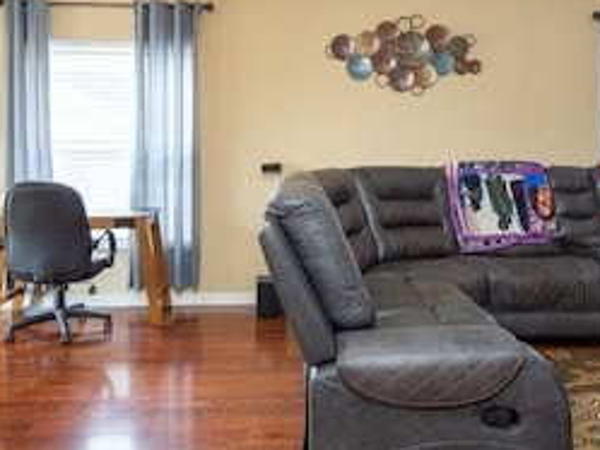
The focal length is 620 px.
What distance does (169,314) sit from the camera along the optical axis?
4391 millimetres

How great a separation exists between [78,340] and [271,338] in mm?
1168

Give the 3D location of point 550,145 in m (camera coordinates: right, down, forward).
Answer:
(1.94, -0.65, 4.80)

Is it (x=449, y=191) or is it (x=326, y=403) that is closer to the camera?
(x=326, y=403)

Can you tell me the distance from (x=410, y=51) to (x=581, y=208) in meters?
1.64

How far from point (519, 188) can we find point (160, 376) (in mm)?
2625

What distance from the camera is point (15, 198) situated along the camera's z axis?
3604mm

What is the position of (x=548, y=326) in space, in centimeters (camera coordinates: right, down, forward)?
(145, 56, 376)

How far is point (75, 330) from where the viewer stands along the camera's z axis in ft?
13.2

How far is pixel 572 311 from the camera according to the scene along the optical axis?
12.3ft

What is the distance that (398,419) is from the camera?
6.08 feet

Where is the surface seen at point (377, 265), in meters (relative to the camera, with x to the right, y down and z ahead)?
(0.47, 0.22, 3.89)

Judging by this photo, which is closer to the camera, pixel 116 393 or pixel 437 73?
pixel 116 393

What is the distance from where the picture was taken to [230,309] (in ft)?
15.1

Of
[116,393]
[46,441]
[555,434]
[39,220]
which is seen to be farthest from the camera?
[39,220]

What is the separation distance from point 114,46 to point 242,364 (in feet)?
8.25

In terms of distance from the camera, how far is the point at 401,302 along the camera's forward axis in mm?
2636

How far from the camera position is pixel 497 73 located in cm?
469

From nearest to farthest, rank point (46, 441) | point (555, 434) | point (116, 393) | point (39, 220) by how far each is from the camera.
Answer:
1. point (555, 434)
2. point (46, 441)
3. point (116, 393)
4. point (39, 220)

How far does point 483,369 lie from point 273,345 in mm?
2046

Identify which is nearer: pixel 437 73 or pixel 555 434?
pixel 555 434

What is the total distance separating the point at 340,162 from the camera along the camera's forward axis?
15.4 ft

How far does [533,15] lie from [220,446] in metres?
3.90
